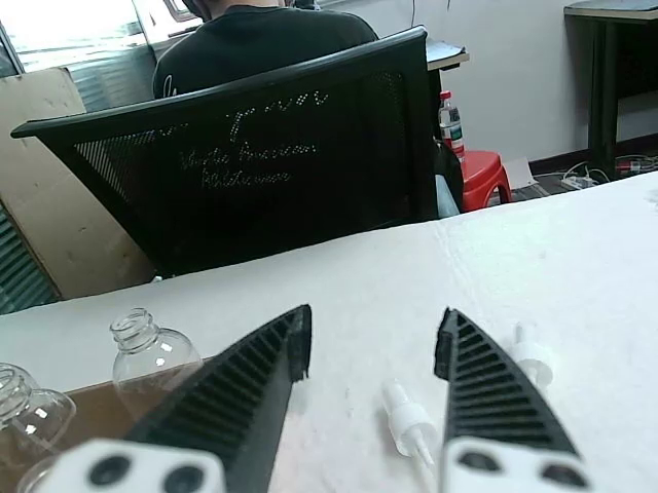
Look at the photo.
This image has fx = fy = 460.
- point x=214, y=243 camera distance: 68cm
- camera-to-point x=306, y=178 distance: 60cm
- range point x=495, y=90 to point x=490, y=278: 220cm
